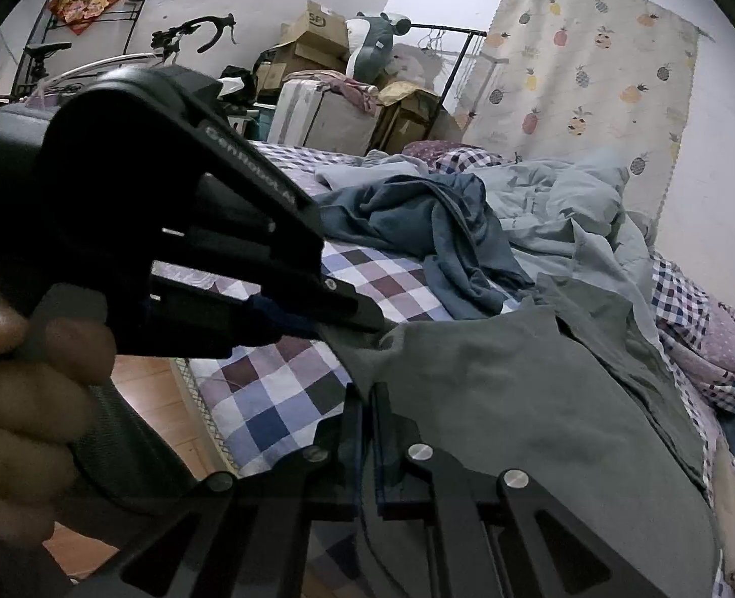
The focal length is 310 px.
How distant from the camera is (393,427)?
90 millimetres

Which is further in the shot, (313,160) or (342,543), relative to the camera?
(313,160)

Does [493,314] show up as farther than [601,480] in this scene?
Yes

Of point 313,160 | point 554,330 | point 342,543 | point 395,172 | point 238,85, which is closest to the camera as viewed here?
point 342,543

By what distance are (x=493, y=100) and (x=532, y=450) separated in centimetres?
172.1

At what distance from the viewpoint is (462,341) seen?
0.699 feet

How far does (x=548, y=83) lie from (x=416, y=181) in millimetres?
1501

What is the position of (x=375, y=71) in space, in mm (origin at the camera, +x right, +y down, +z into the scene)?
(45, -1180, 1290)

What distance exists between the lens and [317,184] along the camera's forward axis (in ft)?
1.43

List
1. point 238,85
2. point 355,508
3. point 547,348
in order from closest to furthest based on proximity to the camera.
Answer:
point 355,508 → point 547,348 → point 238,85

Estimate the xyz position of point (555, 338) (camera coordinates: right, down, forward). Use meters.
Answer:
(0.183, 0.037, 0.260)

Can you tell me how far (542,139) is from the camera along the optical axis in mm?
1190

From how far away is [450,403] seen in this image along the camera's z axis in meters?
0.18

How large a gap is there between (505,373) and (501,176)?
81.5 centimetres

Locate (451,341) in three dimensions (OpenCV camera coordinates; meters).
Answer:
(0.058, 0.029, 0.209)

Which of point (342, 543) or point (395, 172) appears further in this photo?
point (395, 172)

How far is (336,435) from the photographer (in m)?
0.09

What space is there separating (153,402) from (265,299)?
0.69m

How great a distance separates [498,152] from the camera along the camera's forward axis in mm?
1363

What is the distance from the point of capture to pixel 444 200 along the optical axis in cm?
30.6

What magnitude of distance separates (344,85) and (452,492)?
1.42 m

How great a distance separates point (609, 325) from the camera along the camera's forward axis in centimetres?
42.6

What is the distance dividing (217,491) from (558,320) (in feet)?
1.27
